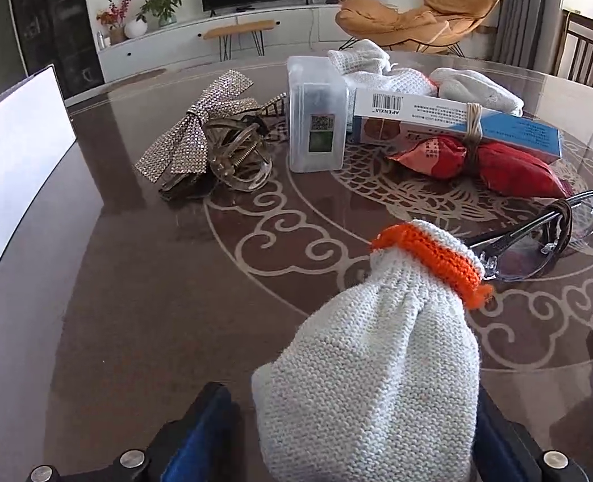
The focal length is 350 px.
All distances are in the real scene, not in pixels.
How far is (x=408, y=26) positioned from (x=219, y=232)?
1706 mm

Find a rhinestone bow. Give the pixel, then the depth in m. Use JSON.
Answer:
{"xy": [196, 129], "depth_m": 0.179}

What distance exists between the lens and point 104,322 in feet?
0.457

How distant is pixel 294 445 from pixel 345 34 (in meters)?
2.825

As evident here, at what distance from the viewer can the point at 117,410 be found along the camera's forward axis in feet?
0.357

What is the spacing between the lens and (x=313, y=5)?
2204 millimetres

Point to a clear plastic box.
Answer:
(318, 112)

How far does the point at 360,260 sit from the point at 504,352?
2.83 inches

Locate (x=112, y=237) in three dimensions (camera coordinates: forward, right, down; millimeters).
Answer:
(183, -106, -5)

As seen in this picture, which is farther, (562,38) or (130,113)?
(562,38)

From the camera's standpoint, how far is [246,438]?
9.9 centimetres

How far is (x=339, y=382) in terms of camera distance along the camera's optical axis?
0.232 feet

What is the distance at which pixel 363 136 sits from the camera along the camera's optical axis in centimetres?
20.1

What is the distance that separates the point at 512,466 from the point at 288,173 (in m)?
0.185

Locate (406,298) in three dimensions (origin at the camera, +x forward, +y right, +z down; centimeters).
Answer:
(8.7, 2.9, 1.5)

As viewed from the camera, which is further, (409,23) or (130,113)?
(409,23)

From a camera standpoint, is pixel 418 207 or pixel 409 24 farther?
pixel 409 24

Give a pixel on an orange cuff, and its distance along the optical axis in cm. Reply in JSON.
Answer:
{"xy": [433, 256], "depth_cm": 9.5}

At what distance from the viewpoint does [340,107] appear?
0.180 meters

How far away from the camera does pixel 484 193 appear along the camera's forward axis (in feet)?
0.600

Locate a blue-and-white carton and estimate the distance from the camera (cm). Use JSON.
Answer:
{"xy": [452, 120], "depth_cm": 17.6}
